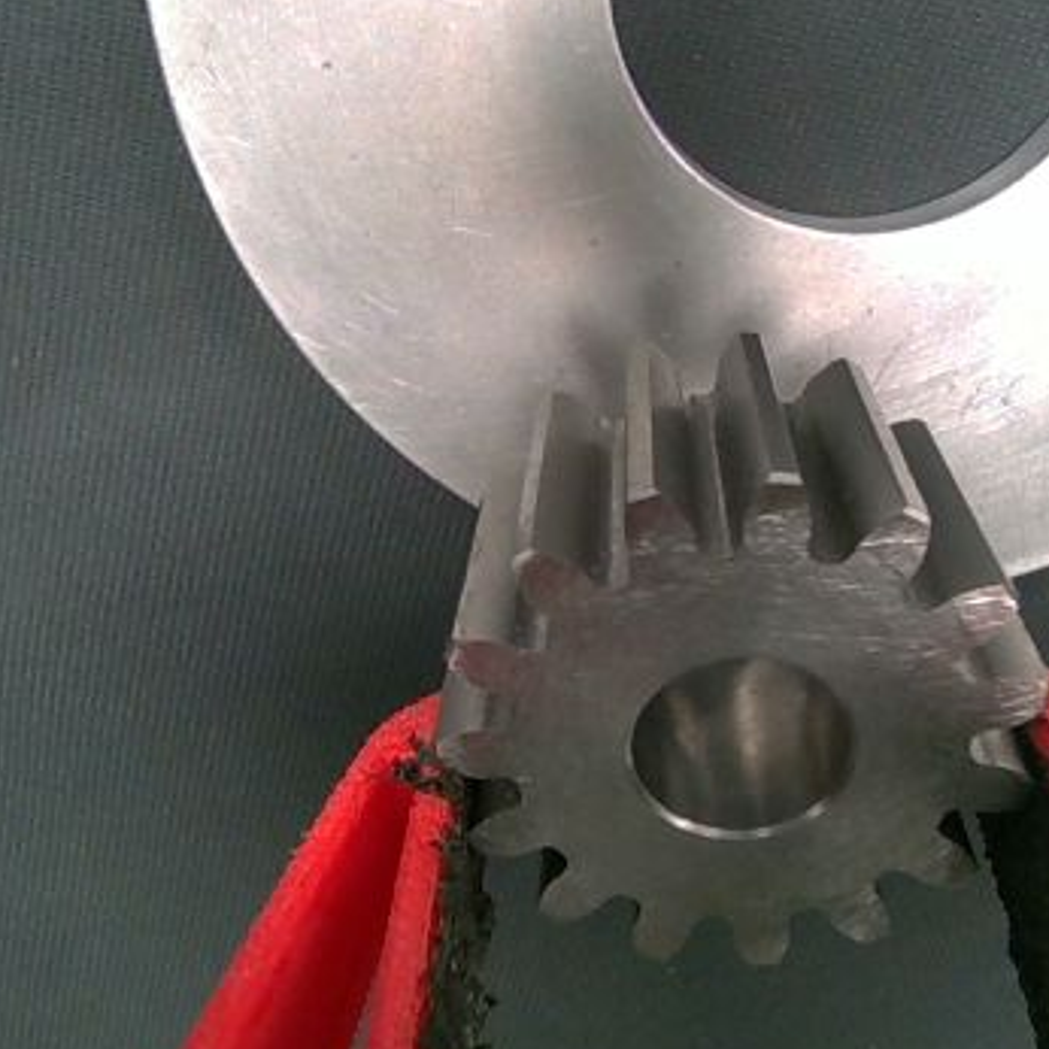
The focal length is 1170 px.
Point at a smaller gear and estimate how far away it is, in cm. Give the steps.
Pixel: (741, 695)
Edge pixels: (598, 415), (849, 934)
Span in the image = √((849 - 598)² + (934 - 415)²) = 577 px
Physical span ≈ 4.4 cm
Depth = focal length × physical span / span in the image = 1170 × 4.4 / 577 = 8.9 cm
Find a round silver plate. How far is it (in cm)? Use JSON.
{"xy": [428, 253], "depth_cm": 11.6}
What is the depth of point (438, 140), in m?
0.112
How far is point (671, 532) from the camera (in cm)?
7.3
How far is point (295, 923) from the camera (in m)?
0.067
